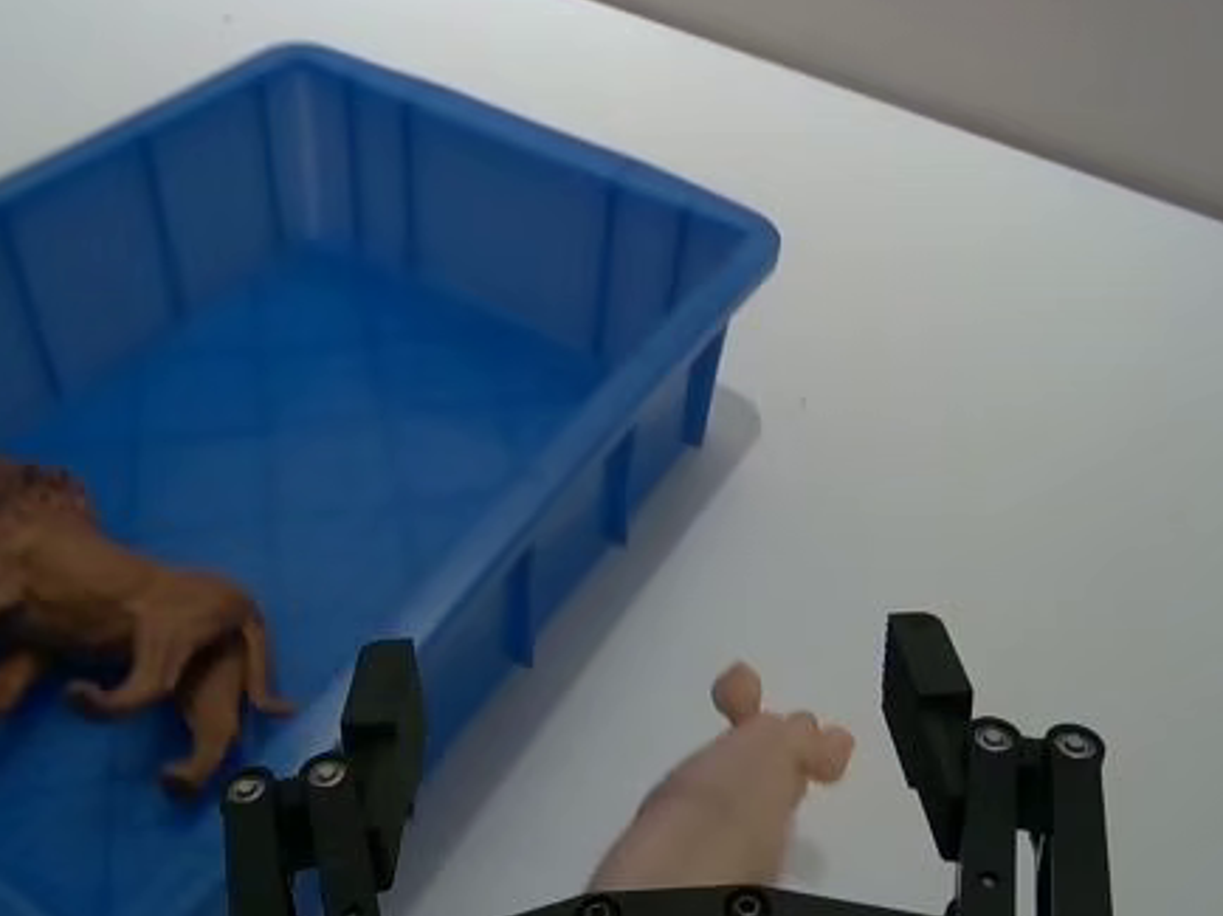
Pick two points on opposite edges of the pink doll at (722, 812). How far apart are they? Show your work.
Real size ≈ 2.7 cm
Edges: (667, 777), (788, 854)
Apparent size = √((788 − 667)² + (854 − 777)²) = 143 px
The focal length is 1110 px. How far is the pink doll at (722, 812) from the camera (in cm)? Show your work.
Depth = focal length × real size / apparent size = 1110 × 2.7 / 143 = 21.0 cm
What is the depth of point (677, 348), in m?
0.267
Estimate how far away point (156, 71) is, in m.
0.482
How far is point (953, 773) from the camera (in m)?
0.150
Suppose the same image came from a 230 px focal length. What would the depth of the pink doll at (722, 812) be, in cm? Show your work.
Depth = focal length × real size / apparent size = 230 × 2.7 / 143 = 4.3 cm
